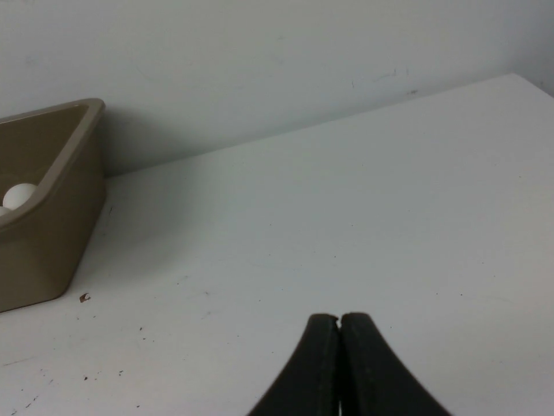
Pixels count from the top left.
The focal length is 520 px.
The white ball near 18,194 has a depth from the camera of 50cm.
